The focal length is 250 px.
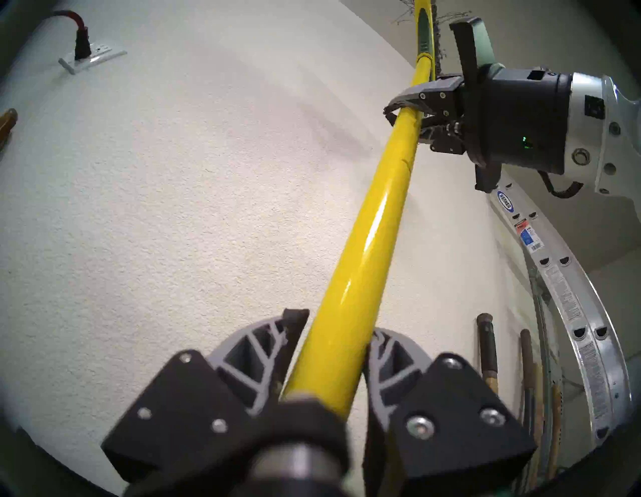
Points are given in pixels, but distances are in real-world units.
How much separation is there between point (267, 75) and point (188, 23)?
0.787 ft

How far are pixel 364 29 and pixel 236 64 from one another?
143.4 centimetres

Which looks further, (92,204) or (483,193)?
(483,193)

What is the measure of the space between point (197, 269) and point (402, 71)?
1666 mm

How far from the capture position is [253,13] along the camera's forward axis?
65.4cm

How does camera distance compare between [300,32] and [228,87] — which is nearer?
[228,87]

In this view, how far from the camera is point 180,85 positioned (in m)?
0.373

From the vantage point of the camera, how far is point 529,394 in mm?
557

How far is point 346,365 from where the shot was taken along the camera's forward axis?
93mm

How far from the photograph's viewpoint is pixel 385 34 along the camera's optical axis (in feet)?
4.958

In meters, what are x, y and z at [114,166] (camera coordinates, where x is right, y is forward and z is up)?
(-0.252, 0.264, 0.099)

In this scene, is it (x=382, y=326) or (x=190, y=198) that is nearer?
(x=190, y=198)

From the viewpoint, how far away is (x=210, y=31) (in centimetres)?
48.9

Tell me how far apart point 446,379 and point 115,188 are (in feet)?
1.164

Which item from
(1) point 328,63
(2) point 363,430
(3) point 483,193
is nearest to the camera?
(2) point 363,430

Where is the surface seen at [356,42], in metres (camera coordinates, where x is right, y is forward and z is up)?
(0.199, 1.098, 1.034)

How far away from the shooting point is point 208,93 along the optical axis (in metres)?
0.402

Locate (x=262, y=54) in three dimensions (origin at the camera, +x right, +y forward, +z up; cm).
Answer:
(-14.0, 55.9, 48.9)

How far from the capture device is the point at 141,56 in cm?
34.8

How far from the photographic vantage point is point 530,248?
798 millimetres

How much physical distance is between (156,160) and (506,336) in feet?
3.273

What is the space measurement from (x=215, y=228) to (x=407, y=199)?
0.515m

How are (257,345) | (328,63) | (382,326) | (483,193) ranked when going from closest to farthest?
(257,345) < (382,326) < (328,63) < (483,193)
